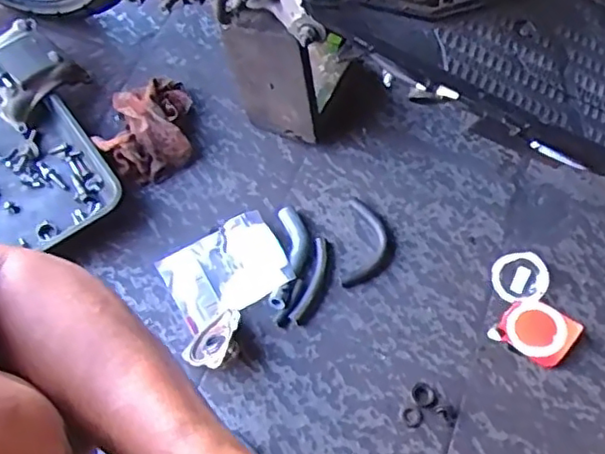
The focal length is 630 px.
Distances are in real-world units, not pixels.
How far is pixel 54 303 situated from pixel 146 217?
499 mm

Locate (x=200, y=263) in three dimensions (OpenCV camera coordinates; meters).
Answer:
(-0.131, 0.047, 0.808)

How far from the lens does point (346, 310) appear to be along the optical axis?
31.46 inches

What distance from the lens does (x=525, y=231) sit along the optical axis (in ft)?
2.786

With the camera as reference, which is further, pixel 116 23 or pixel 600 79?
pixel 116 23

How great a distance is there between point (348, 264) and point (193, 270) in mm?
200

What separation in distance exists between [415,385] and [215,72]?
54.3 centimetres

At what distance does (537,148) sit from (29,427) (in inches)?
19.91

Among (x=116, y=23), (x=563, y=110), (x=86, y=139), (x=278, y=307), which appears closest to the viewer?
(x=563, y=110)

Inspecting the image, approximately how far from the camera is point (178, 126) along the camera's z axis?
33.89 inches

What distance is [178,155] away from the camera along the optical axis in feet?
2.831

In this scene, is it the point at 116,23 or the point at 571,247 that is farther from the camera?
the point at 116,23

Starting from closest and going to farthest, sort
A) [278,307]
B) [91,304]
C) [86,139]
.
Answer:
[91,304] < [278,307] < [86,139]

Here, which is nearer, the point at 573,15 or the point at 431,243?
the point at 573,15

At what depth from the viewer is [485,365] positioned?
30.42 inches

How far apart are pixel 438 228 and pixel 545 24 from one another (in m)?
0.330

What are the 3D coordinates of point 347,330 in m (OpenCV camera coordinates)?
(0.056, 0.129, 0.789)

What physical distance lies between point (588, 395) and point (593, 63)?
398 millimetres

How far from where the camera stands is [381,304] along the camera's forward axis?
31.67 inches

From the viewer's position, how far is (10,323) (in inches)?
13.78

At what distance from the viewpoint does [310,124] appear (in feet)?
2.828

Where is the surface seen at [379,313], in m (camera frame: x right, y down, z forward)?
(0.097, 0.109, 0.799)

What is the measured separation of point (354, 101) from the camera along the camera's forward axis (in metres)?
0.910
